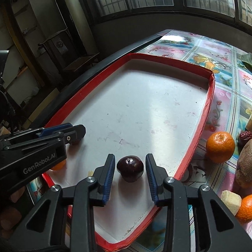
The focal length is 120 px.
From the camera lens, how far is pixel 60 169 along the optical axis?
14.8 cm

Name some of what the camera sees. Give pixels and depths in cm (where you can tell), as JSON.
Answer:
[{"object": "red date", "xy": [245, 136]}, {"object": "red-rimmed white tray", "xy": [207, 108], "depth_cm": 11.9}, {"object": "dark purple plum", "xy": [130, 168], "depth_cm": 10.3}]

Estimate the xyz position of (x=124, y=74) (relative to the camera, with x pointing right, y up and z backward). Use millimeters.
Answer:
(-3, 111, -242)

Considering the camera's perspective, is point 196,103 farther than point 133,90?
No

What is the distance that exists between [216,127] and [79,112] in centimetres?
22.5

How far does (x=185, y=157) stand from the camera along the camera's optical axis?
115mm

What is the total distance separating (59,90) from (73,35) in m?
0.78

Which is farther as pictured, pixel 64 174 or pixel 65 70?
pixel 65 70

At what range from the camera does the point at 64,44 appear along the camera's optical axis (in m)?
1.10

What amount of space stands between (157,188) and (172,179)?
0.50 inches

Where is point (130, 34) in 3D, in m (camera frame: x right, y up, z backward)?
(0.046, 1.130, -1.154)

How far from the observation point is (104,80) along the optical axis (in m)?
0.23

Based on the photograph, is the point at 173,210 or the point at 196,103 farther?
the point at 196,103

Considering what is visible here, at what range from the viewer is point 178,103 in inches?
6.52

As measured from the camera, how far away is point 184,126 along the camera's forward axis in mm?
142

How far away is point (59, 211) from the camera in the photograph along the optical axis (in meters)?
0.05

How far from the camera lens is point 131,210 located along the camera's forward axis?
0.10 meters

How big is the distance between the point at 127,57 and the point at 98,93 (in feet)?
0.39
